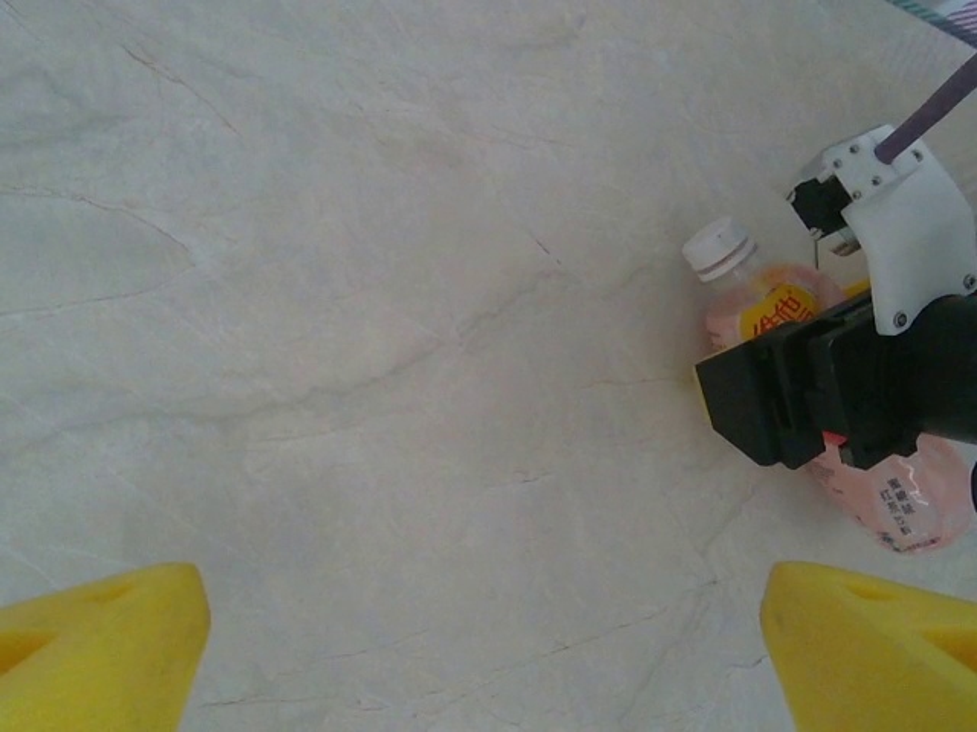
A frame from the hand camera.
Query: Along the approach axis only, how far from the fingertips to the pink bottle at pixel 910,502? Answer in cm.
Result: 19.5
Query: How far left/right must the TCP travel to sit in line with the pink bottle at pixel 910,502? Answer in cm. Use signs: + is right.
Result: 24.0
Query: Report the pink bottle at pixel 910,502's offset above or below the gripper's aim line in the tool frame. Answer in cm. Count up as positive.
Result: -14.0
